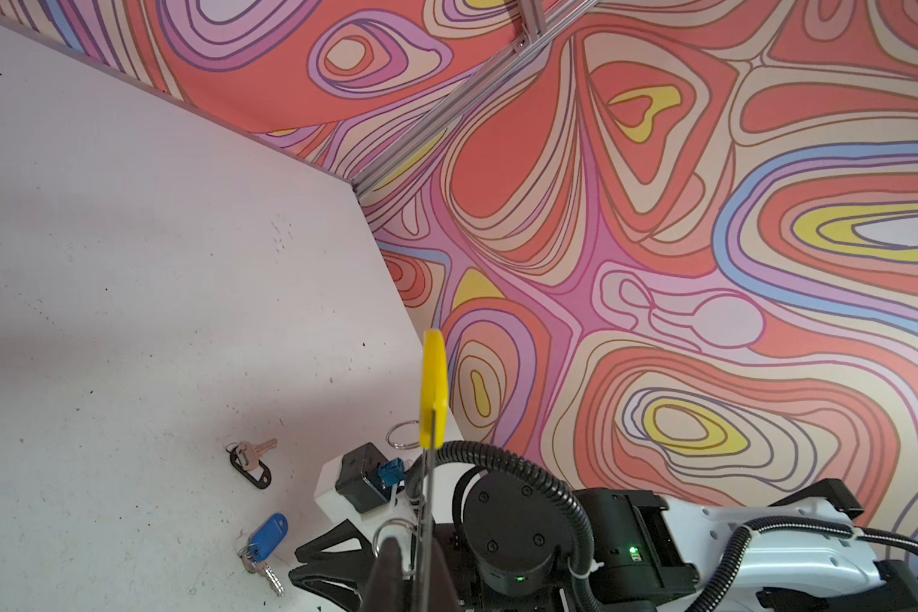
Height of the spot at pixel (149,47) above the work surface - 1.1 inches.
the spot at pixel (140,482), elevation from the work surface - 0.0 inches.
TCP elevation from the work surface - 10.8 inches.
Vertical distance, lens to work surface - 13.3 inches.
